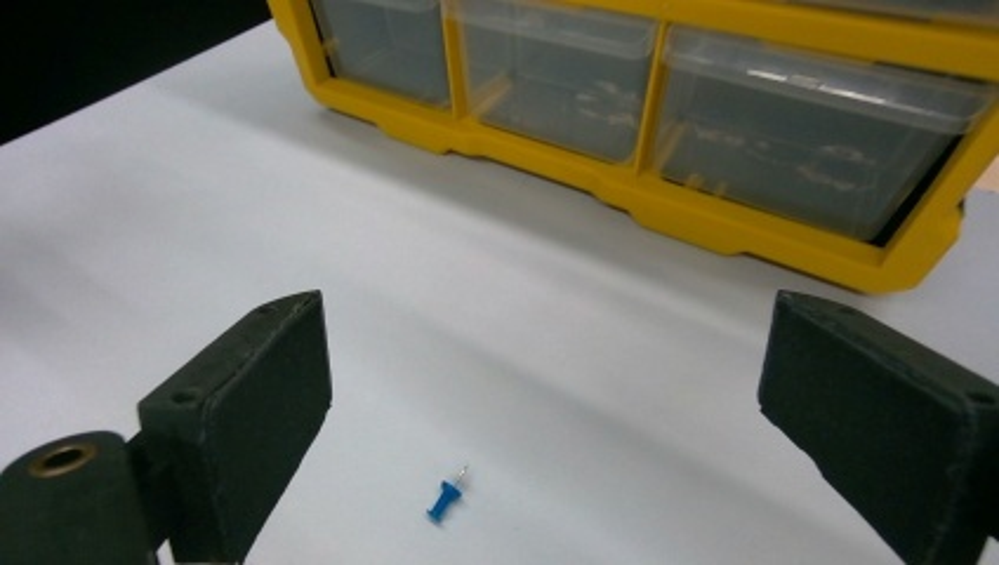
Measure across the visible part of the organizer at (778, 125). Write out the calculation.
True span ≈ 38.4 cm
Edges: (304, 80), (985, 165)
Apparent span = √((985 - 304)² + (165 - 80)²) = 686 px
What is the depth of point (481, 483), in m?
0.20
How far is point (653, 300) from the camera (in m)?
0.25
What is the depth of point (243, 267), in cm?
28.4
